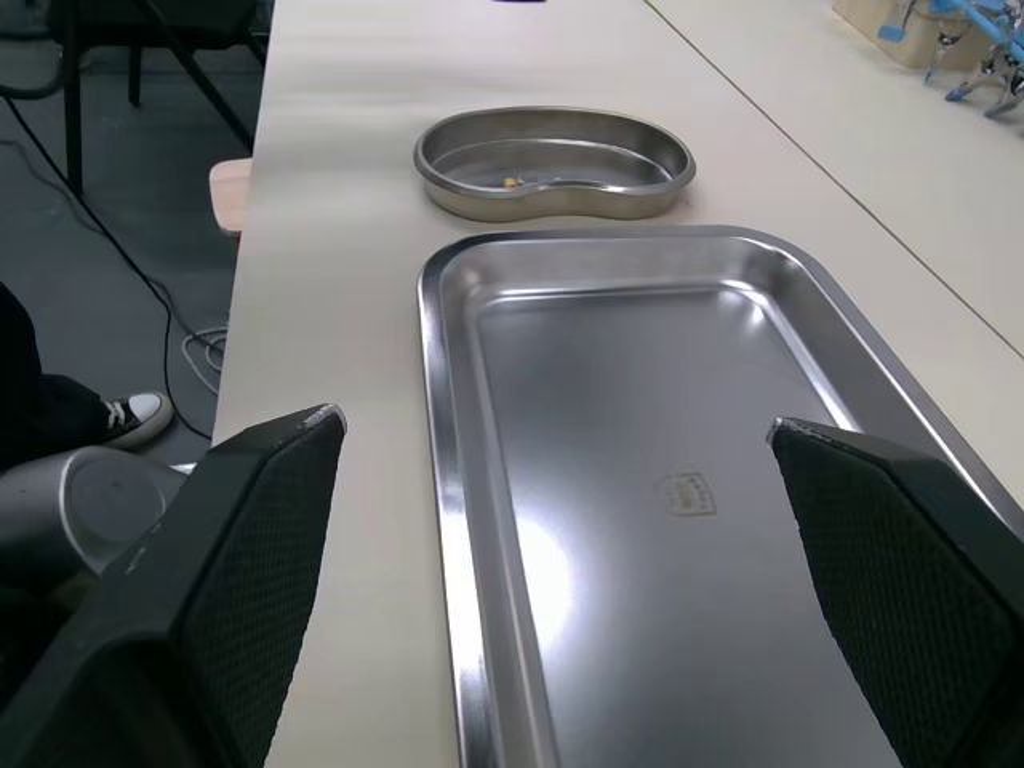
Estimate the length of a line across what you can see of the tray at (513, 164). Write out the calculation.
True size ≈ 17.1 cm
Opposite edges: (416, 167), (693, 160)
Apparent size = √((693 − 416)² + (167 − 160)²) = 277 px
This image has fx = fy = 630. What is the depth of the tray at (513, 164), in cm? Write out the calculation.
Depth = focal length × true size ÷ apparent size = 630 × 17.1 ÷ 277 = 38.9 cm
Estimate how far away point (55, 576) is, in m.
0.342
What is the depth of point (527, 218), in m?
0.368
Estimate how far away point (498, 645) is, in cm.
19.3
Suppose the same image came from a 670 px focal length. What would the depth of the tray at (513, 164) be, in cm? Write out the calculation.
Depth = focal length × true size ÷ apparent size = 670 × 17.1 ÷ 277 = 41.4 cm
